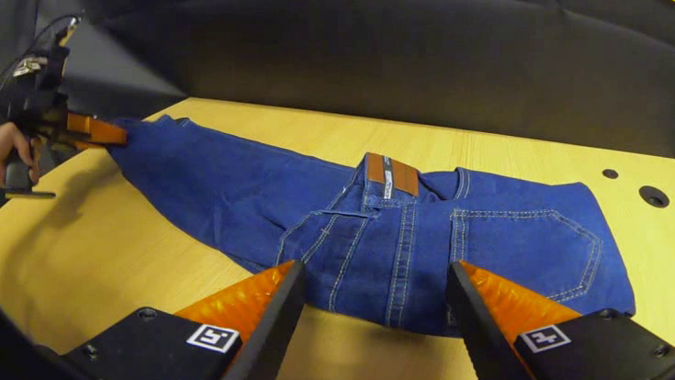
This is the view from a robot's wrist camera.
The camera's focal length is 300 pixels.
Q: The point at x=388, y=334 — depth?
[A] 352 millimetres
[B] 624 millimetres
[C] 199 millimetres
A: C
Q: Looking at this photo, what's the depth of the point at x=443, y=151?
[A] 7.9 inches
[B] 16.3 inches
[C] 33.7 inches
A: B
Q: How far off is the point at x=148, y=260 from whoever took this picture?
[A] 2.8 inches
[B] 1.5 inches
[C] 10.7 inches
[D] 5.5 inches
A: C
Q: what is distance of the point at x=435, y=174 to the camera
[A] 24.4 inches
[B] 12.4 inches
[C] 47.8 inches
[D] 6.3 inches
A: B
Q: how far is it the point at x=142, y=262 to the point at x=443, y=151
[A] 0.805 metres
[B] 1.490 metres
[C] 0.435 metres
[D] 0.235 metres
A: C
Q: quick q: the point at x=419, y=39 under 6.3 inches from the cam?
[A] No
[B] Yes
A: A
